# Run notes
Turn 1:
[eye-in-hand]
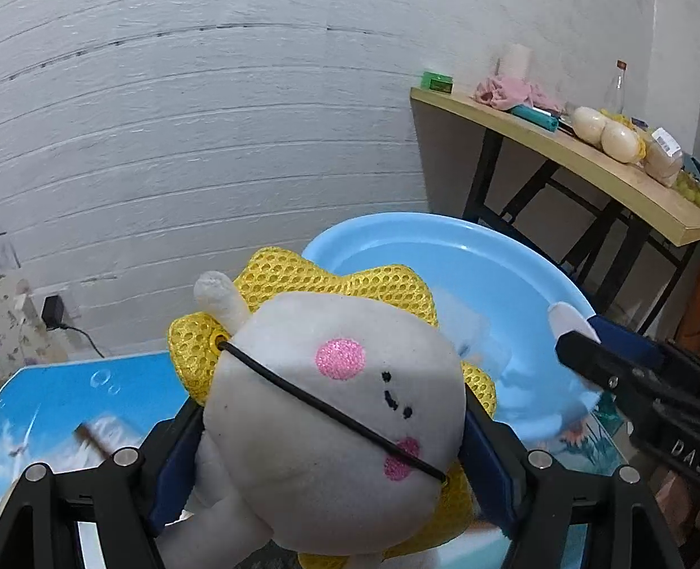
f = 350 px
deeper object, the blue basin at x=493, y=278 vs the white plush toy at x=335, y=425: blue basin
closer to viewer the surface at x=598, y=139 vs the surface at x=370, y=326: surface at x=370, y=326
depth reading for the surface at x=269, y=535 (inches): 2.8
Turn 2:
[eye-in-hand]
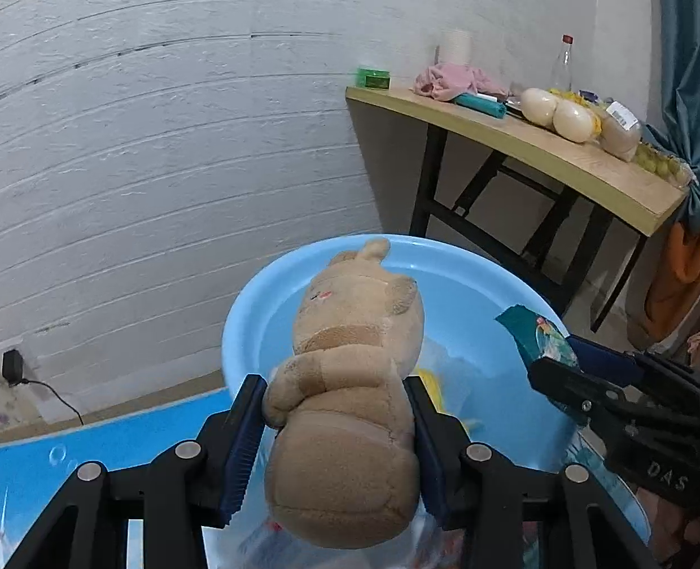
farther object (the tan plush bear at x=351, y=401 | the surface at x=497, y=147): surface at x=497, y=147
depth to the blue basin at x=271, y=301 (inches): 10.4
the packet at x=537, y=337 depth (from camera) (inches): 6.8
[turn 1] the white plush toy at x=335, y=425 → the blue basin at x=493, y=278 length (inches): 12.1
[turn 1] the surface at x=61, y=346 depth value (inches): 25.6
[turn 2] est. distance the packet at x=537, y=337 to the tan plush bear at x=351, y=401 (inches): 5.3
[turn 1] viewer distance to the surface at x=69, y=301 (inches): 23.7
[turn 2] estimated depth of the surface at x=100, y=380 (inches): 25.7
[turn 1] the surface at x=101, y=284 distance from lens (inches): 24.4
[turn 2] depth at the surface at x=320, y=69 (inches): 22.1
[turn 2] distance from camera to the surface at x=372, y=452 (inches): 3.0
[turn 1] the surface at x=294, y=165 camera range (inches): 25.9
